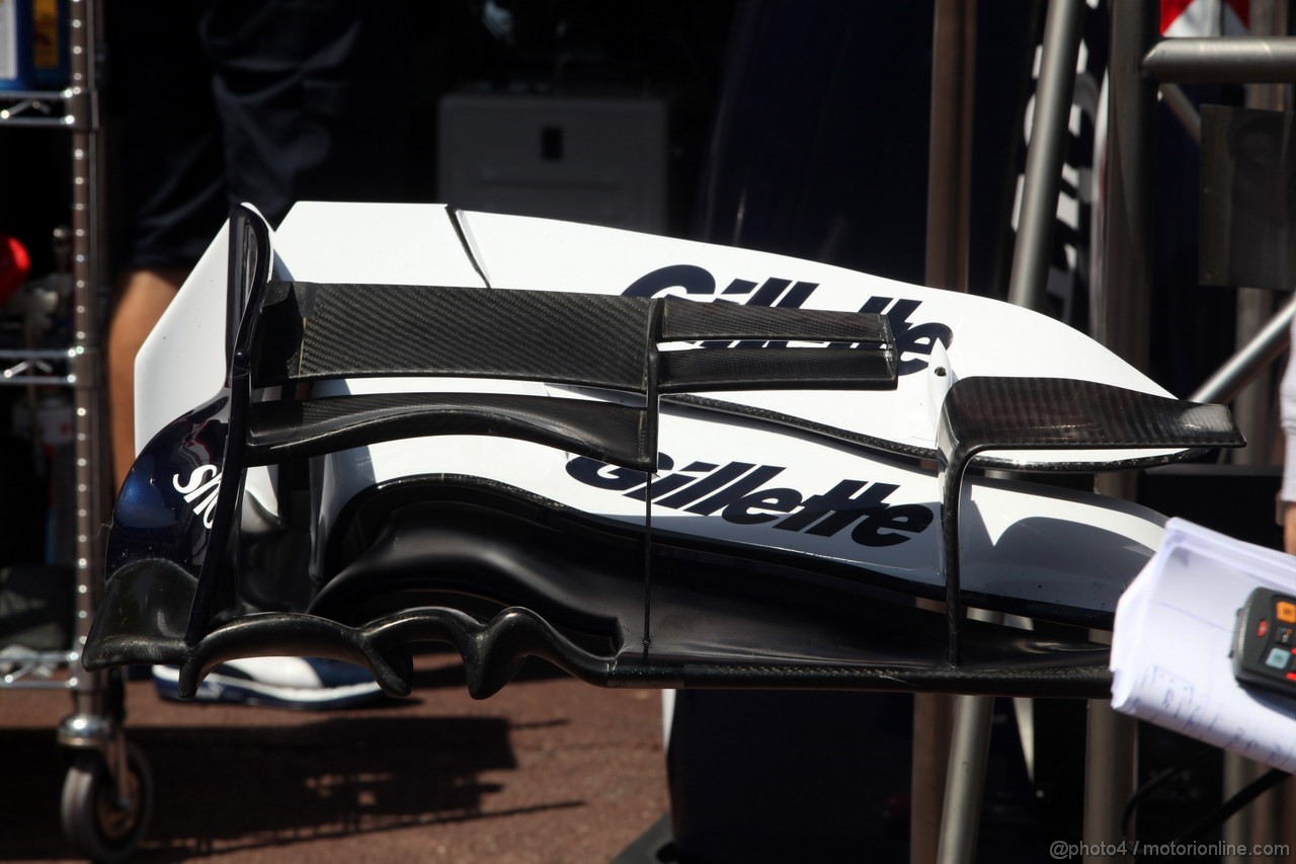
Question: Guess how far the white sneaker is from the lens. Tell me briefly.
Answer: Roughly 7.9 ft from the viewpoint.

